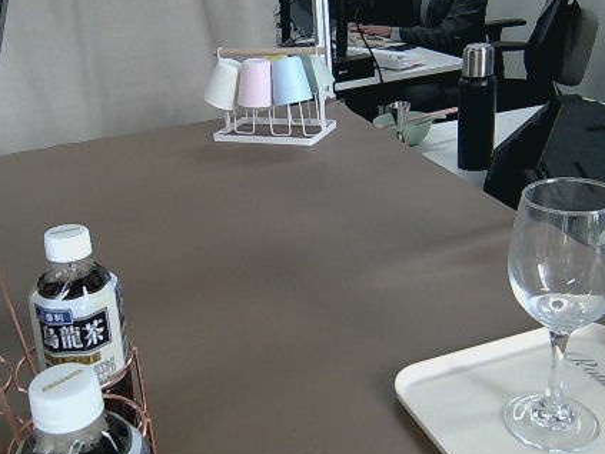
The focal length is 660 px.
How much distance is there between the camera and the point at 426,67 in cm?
233.6

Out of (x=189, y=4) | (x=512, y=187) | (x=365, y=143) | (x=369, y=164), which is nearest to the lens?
(x=512, y=187)

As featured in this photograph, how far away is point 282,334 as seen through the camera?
0.693m

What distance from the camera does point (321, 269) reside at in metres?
0.821

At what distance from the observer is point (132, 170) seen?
4.104 ft

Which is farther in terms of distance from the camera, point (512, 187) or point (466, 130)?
point (466, 130)

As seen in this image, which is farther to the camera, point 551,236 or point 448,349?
point 448,349

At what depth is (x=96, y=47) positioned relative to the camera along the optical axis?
1.965 meters

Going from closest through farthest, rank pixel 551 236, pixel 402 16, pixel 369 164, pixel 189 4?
pixel 551 236 < pixel 369 164 < pixel 189 4 < pixel 402 16

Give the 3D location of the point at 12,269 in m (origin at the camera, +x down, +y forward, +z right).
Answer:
(0.059, 0.891, -0.403)

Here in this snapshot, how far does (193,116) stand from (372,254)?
1.395 meters

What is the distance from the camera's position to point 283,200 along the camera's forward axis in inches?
41.01

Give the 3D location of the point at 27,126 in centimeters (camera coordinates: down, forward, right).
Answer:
(-30.9, 196.5, -83.8)

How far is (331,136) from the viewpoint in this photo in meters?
1.337

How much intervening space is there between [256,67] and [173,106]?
34.77 inches

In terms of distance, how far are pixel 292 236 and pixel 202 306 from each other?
203 millimetres

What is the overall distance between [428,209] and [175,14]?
1.334 metres

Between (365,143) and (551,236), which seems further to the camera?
(365,143)

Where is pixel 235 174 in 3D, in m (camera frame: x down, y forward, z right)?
(-0.093, 1.171, -0.120)

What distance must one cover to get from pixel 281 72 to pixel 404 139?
0.371m

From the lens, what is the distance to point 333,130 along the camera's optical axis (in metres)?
1.367

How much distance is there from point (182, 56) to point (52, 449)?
1870 millimetres

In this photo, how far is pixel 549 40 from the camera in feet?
9.467
